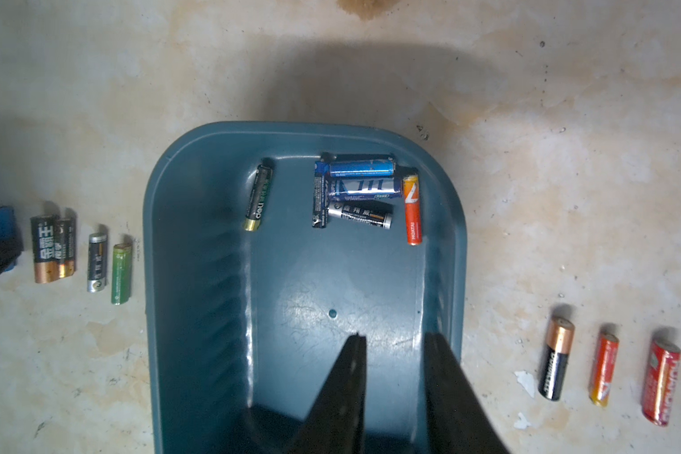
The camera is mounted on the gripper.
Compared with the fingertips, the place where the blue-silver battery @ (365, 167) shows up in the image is higher.
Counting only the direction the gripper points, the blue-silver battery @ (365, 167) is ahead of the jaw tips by 11.4cm.
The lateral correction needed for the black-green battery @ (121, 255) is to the left.
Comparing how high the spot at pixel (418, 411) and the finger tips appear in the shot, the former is lower.
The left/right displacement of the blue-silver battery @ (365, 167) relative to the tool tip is 1.5cm left.
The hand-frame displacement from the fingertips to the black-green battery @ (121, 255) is 20.1cm left, 5.8cm down and 11.5cm forward.
